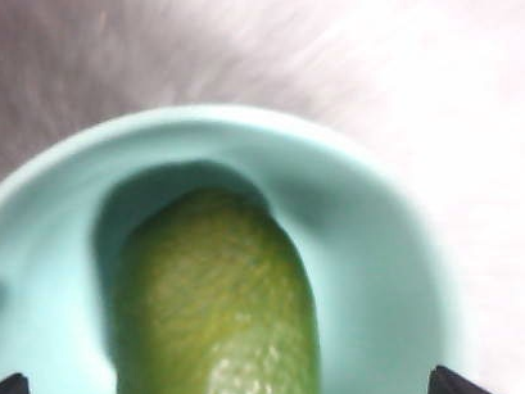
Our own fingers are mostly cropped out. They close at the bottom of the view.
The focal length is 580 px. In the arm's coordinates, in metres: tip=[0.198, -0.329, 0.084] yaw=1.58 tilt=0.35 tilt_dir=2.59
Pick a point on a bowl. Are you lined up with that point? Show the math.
Bowl: pixel (376, 271)
Where the gripper would land: (225, 369)
Offset right in the picture: about 0.051 m
Offset up in the picture: about 0.019 m
Picture right, in the arm's axes = (cos(yaw), sin(yaw)) = (cos(1.58), sin(1.58)) = (-0.009, 1.000)
Picture up, in the arm's axes = (-sin(yaw), cos(yaw)) = (-1.000, -0.009)
Move = offset right * picture right + offset up * picture up = 0.051 * (-0.009, 1.000) + 0.019 * (-1.000, -0.009) = (-0.019, 0.051) m
New position = tip + move = (0.198, -0.329) + (-0.019, 0.051) = (0.179, -0.278) m
Distance to move = sqrt((-0.019)^2 + 0.051^2) = 0.054 m
Lined up (within 0.02 m)? 0.054 >= 0.02, so no
